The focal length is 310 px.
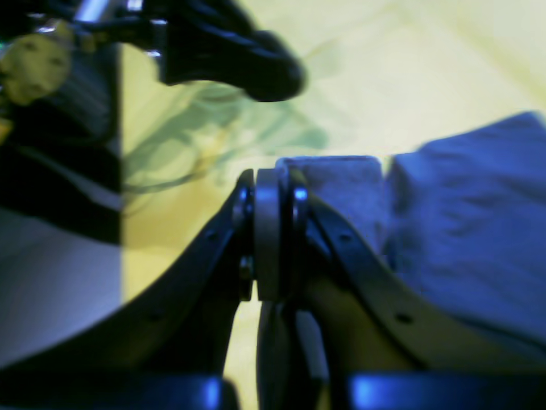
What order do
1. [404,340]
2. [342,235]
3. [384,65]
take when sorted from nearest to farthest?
[404,340]
[342,235]
[384,65]

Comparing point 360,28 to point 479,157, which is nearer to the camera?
point 479,157

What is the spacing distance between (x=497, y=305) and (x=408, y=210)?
7.3 centimetres

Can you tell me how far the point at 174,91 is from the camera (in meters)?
0.40

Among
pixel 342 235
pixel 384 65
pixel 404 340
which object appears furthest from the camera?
pixel 384 65

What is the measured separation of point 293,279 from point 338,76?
0.25 m

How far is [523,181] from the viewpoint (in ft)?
0.63

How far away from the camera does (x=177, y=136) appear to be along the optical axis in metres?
0.36

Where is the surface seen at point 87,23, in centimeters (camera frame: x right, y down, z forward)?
(-11.9, -11.7, 20.1)

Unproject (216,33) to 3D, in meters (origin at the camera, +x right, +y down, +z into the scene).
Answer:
(-0.037, -0.113, 0.205)

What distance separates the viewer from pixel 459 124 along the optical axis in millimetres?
227

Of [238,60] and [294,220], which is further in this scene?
[238,60]

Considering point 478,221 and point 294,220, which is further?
point 478,221

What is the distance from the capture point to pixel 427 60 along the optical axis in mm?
259

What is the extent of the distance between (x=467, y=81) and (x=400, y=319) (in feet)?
0.82

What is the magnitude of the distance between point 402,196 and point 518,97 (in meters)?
0.11

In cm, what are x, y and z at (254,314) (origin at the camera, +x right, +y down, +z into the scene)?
(-1.4, 8.3, 23.7)

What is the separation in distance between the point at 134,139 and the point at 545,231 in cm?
40.8

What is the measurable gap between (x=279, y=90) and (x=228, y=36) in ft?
0.16

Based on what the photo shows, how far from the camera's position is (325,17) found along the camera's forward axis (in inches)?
13.00

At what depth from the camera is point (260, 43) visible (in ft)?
0.69

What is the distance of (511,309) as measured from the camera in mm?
170

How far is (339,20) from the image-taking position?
320mm
